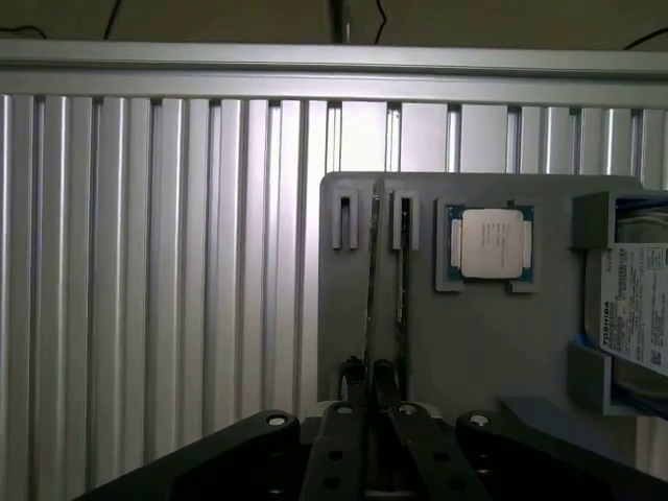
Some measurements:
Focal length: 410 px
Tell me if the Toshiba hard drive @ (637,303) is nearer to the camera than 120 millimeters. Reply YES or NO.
NO
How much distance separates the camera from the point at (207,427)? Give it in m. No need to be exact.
0.27 meters
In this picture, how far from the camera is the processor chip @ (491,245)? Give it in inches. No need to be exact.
10 inches
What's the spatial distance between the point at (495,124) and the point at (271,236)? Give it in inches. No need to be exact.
6 inches
